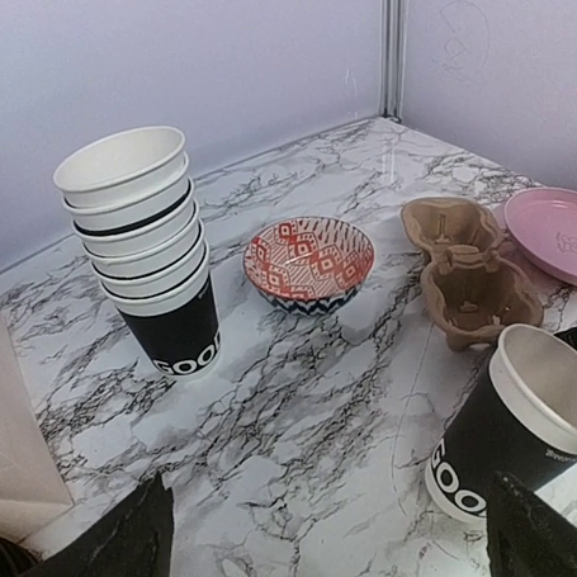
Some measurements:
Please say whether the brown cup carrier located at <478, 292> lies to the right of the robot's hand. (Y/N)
Y
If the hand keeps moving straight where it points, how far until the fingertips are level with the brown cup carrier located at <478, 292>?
Looking down the gripper's axis, the fingertips are behind the brown cup carrier located at <478, 292> by 294 millimeters.
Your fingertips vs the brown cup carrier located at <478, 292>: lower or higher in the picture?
The fingertips are lower in the picture.
